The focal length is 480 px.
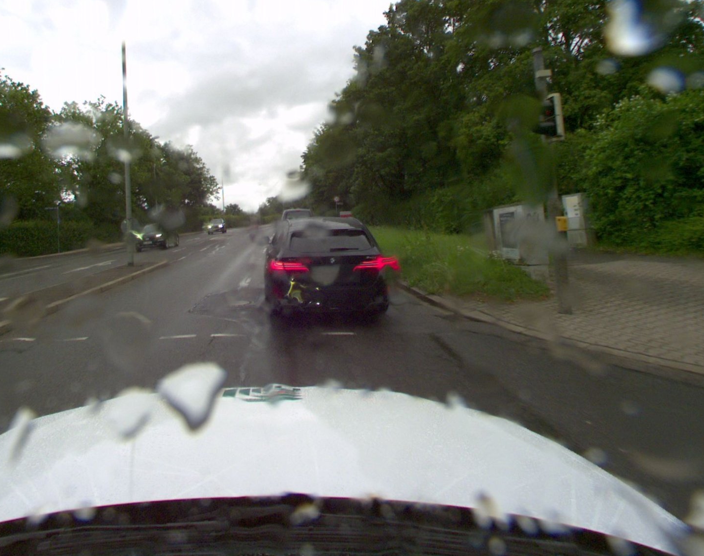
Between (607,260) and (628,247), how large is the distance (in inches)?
74.1

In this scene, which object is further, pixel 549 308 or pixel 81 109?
pixel 81 109

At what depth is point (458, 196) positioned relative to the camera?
21458mm

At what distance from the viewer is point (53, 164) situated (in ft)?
108

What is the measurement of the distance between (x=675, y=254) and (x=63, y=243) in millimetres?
34385

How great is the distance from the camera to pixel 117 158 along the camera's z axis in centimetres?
3571

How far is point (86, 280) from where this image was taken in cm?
1092

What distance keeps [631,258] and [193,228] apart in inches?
2345

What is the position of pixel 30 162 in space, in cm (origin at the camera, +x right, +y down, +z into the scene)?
(-2220, -760, 2850)

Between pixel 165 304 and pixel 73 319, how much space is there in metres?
1.59

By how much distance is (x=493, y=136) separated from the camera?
59.4 feet

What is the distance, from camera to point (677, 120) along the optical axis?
40.1 feet

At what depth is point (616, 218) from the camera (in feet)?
43.3

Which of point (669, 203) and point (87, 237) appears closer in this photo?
point (669, 203)

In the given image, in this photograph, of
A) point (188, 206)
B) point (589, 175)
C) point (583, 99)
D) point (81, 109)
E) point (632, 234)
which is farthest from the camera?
point (188, 206)

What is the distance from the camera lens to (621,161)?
41.8 ft

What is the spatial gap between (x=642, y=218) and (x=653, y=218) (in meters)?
0.19

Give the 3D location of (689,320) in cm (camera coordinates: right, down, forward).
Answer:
(381, 42, 664)

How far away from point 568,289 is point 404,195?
918 inches

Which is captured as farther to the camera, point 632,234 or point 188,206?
point 188,206

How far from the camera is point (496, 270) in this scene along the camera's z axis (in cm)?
929

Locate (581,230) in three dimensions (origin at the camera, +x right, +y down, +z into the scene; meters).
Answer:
(6.03, -1.40, 14.52)

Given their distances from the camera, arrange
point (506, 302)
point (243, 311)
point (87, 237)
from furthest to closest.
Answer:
point (87, 237), point (506, 302), point (243, 311)
